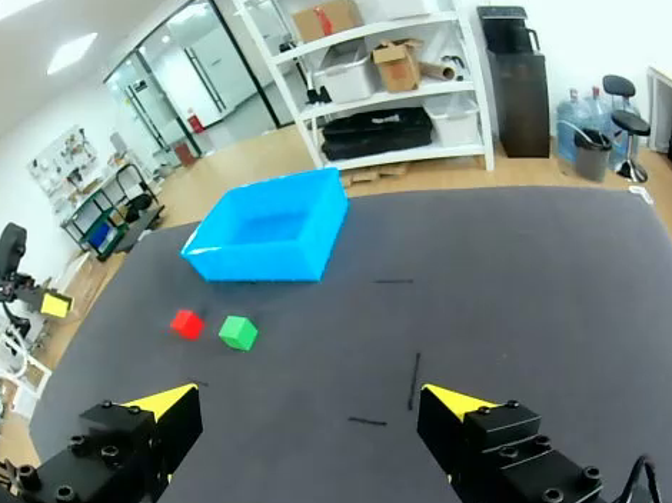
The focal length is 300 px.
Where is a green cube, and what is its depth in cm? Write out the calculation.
Pixel: (239, 332)
Edges: (223, 324), (255, 340)
Apparent span = √((255 − 223)² + (340 − 324)²) = 36 px
Actual span ≈ 4.4 cm
Distance = focal length × actual span / apparent span = 300 × 4.4 / 36 = 36.7 cm
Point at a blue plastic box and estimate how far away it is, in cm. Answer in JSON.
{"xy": [270, 230], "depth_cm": 51.4}
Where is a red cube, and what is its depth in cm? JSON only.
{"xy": [188, 325], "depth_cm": 40.1}
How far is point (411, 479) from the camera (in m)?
0.20
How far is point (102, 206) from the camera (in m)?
3.31
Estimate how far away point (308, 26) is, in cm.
120.0
